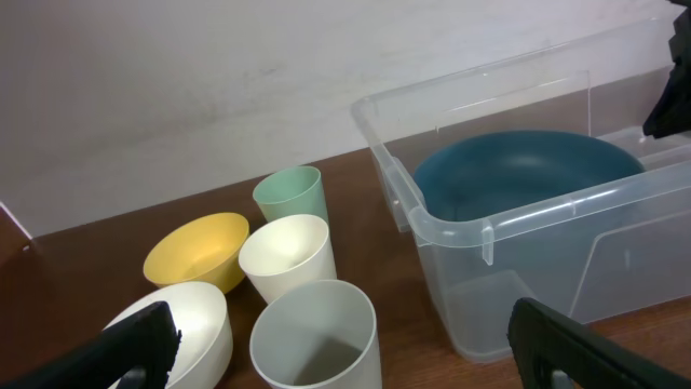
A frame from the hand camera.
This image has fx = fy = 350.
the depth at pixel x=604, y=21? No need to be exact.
~57 cm
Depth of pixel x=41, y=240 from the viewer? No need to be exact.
~62 cm
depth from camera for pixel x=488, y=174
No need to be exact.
~40 cm
